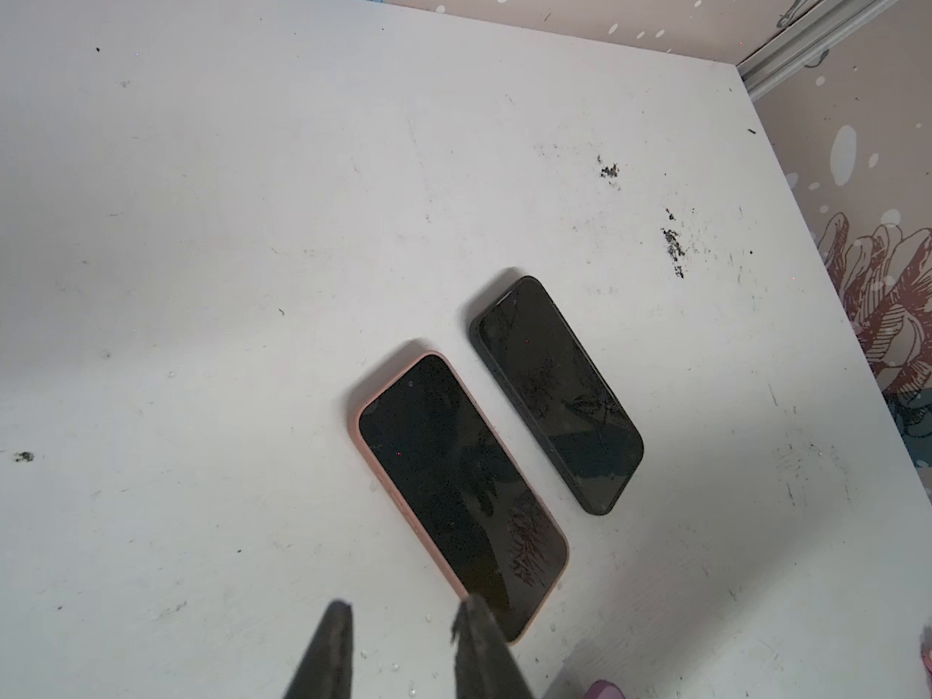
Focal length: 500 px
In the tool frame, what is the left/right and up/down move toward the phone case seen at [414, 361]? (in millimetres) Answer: right 10 mm, then down 54 mm
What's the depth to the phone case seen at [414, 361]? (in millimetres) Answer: 290 mm
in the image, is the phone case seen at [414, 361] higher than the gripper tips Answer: yes
